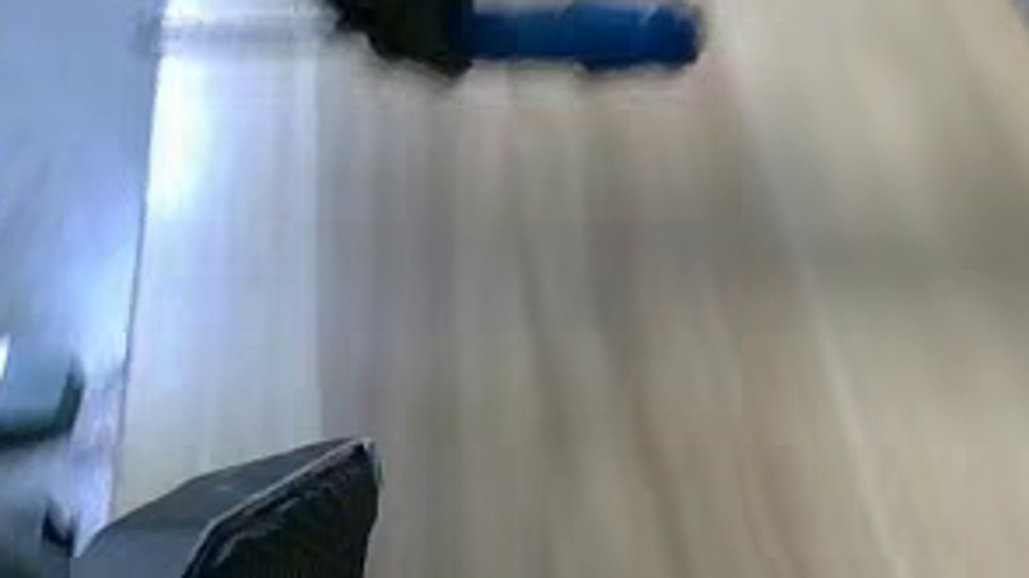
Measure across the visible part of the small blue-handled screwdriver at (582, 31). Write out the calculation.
Real span ~ 5.9 cm
Opposite edges: (463, 31), (701, 31)
Span in pixels = 701 - 463 = 238 px
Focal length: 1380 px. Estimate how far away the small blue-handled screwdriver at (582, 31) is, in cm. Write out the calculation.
Distance = focal length * real span / span in pixels = 1380 * 5.9 / 238 = 34.2 cm
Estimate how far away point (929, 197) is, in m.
0.41
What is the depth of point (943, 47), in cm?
45.0
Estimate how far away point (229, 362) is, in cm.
37.2
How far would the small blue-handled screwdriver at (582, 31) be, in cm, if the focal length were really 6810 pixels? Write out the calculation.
Distance = focal length * real span / span in pixels = 6810 * 5.9 / 238 = 168.8 cm
